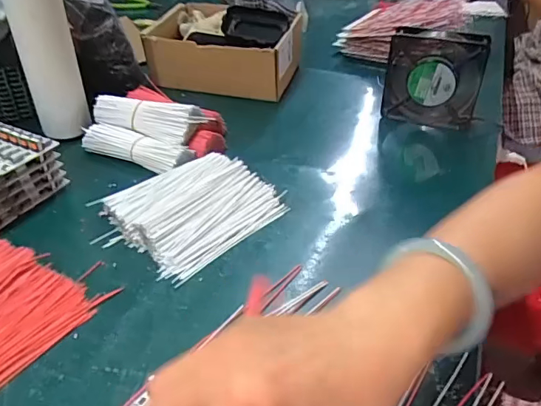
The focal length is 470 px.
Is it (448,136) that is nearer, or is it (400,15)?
(448,136)

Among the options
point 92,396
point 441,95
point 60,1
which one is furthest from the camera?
point 441,95

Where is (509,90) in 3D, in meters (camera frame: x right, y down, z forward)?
(0.519, -0.244, 1.013)

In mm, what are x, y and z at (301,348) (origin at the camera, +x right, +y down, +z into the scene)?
(14, 67, 216)

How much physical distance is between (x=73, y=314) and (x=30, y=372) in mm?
53

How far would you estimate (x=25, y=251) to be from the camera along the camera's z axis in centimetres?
41.9

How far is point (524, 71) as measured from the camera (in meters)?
1.018

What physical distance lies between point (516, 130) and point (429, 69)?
1.641 feet

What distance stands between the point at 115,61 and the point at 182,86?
0.119 meters

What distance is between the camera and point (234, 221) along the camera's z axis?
48.2cm

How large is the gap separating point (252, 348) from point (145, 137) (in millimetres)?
419

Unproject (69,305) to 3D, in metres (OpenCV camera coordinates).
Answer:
(-0.168, 0.085, 0.389)

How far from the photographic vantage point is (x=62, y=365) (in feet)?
1.146

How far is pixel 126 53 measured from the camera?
0.682 m

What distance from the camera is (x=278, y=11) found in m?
0.735

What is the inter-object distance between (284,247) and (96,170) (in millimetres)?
274

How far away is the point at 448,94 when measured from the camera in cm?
61.4

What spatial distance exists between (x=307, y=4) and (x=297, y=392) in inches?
50.91

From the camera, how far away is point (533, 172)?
34.4cm

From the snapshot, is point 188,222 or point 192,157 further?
point 192,157

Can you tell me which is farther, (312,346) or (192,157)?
(192,157)

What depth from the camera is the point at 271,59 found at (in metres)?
0.669

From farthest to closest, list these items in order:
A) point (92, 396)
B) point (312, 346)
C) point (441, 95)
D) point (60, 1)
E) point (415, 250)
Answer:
point (441, 95) → point (60, 1) → point (92, 396) → point (415, 250) → point (312, 346)
